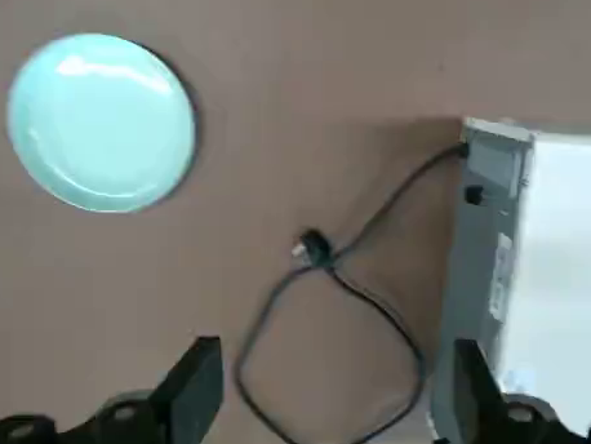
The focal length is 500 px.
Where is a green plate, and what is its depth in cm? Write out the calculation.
Location: (101, 119)
Edges: (33, 55), (169, 191)
Size in the image = √((169 − 33)² + (191 − 55)²) = 192 px
Physical size ≈ 19.1 cm
Depth = focal length × physical size ÷ size in the image = 500 × 19.1 ÷ 192 = 49.7 cm
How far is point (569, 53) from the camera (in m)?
0.557
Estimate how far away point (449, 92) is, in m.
0.557
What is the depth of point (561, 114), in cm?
57.0
